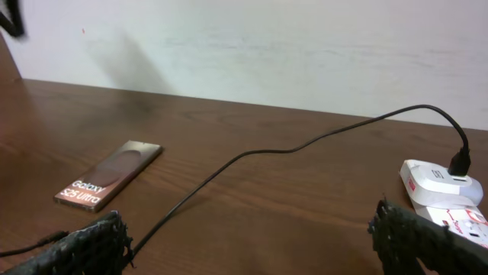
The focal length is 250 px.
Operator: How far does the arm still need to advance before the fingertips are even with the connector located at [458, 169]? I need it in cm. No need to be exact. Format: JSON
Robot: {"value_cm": 18}
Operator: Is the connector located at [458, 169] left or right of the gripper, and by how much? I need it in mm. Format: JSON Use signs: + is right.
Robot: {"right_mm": 256}
